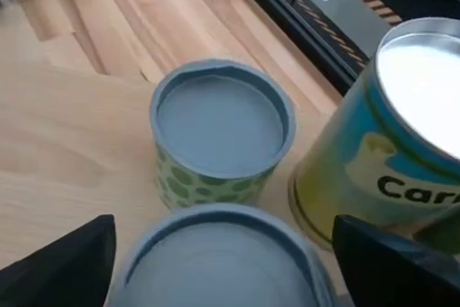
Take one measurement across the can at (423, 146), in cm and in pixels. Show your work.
True span ≈ 6.5 cm
Endpoints: (376, 52), (454, 208)
Span in pixels = sqrt((454 - 376)^2 + (208 - 52)^2) = 174 px
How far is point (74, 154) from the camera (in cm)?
21.2
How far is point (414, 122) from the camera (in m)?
0.119
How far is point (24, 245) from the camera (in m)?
0.185
